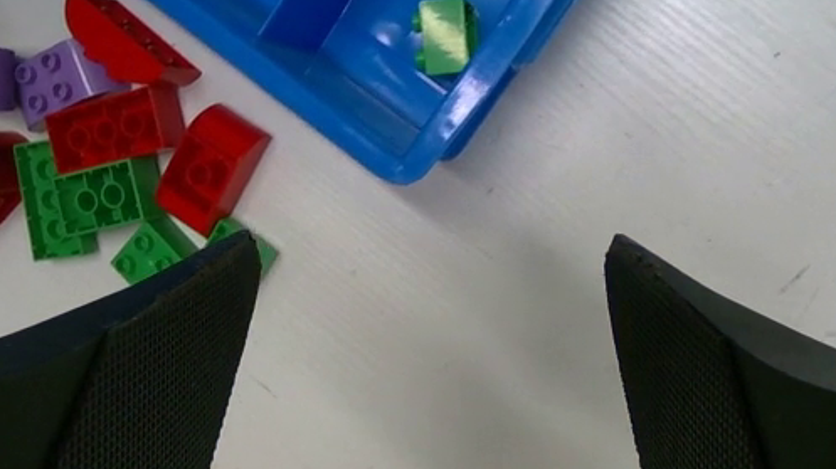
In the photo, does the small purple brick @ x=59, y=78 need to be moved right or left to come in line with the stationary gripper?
Right.
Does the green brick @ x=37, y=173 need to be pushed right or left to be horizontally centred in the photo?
Right.
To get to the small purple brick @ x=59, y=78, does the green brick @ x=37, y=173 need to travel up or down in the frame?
Up.
